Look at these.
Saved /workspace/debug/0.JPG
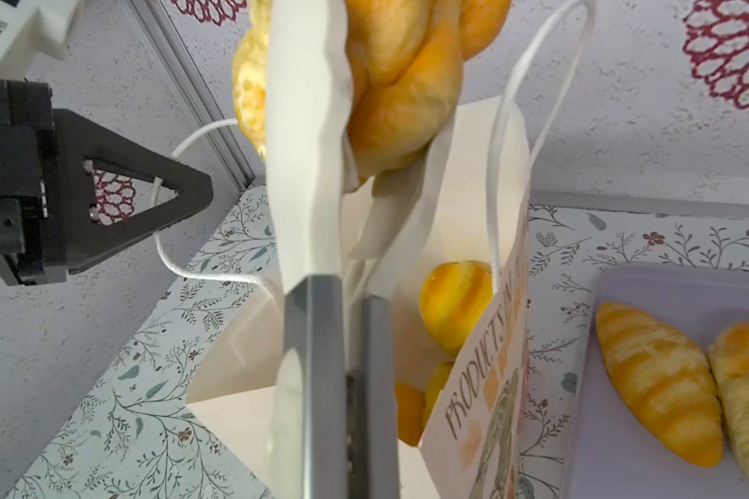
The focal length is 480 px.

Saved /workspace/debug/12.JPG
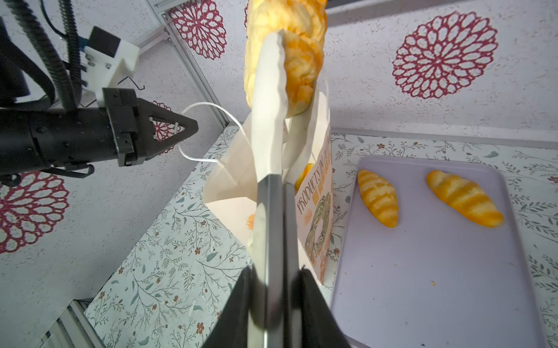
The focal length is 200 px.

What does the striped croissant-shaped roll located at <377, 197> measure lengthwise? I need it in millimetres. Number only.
126
